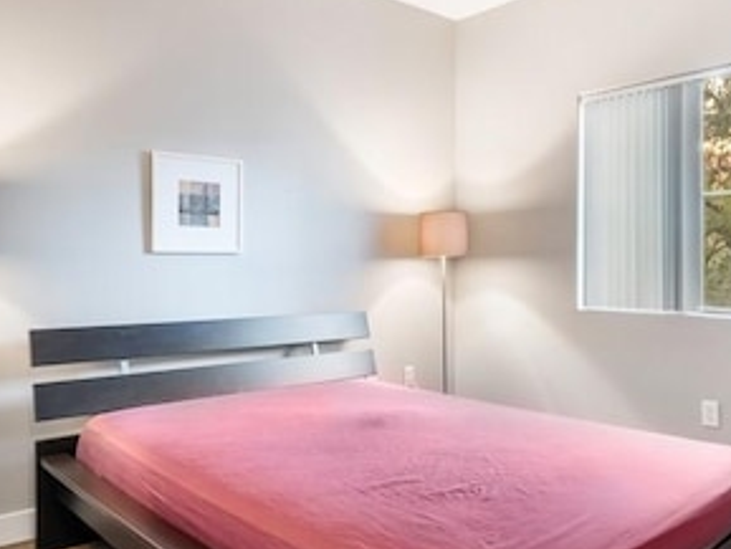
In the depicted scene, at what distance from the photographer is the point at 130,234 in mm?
3282

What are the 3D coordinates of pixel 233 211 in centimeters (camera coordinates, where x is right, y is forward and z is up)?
(-67, 362, 32)

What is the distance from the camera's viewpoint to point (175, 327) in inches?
131

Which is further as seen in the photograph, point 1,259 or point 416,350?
point 416,350

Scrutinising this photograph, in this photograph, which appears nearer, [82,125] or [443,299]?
[82,125]

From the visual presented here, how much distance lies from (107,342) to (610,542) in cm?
229

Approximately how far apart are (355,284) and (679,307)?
1.76 m

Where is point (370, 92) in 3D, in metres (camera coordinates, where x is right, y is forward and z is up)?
(0.03, 4.27, 1.09)

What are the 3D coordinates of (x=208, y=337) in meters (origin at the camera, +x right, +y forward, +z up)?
(-0.76, 3.43, -0.31)

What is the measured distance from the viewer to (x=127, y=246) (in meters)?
3.28

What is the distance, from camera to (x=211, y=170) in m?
3.53

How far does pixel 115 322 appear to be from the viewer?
3.23 metres

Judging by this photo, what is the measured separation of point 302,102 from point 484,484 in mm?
2569

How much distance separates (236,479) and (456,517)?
2.27 ft

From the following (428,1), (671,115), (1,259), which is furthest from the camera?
(428,1)

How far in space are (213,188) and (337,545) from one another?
2284 millimetres

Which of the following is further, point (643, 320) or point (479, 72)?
point (479, 72)

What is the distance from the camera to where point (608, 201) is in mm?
3998

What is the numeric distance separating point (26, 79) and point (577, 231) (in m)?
2.91

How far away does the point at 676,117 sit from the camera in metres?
3.67

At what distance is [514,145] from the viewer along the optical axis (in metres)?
4.41

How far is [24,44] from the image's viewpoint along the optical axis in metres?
3.00

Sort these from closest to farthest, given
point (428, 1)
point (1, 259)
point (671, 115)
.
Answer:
point (1, 259) → point (671, 115) → point (428, 1)
